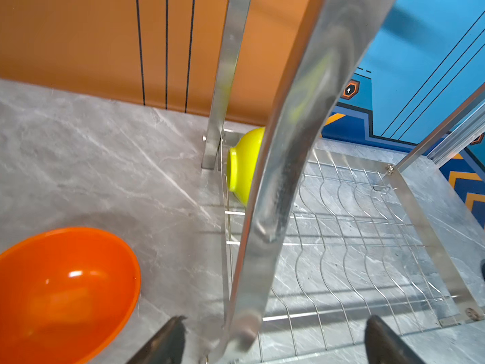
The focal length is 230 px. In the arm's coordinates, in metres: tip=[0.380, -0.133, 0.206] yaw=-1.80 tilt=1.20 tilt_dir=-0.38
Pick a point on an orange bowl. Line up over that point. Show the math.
Orange bowl: pixel (47, 302)
Where the gripper would land: (242, 349)
Offset right in the image ≈ -0.148 m
Offset up in the image ≈ 0.040 m
Image right, in the arm's axes = (cos(yaw), sin(yaw)) = (cos(-1.80), sin(-1.80)) = (-0.227, -0.974)
Image up, in the arm's axes = (-sin(yaw), cos(yaw)) = (0.974, -0.227)
Move = offset right × image right + offset up × image up = -0.148 × (-0.227, -0.974) + 0.040 × (0.974, -0.227) = (0.073, 0.135) m
New position = tip + move = (0.380, -0.133) + (0.073, 0.135) = (0.453, 0.002) m
Length of the move = √(0.073² + 0.135²) = 0.153 m
Lined up to begin with (within 0.02 m)? 0.153 ≥ 0.02, so no
